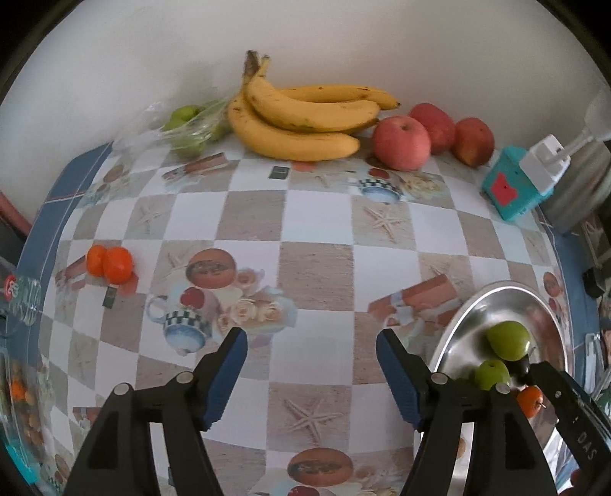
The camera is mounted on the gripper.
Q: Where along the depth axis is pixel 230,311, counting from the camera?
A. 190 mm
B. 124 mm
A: A
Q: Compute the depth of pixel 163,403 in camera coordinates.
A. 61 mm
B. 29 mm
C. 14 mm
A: A
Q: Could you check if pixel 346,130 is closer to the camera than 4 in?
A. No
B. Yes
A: A
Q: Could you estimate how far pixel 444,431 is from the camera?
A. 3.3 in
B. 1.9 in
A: B
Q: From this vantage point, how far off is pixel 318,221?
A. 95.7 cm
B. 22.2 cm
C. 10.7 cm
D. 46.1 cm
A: B
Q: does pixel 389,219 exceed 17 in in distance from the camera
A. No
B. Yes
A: A
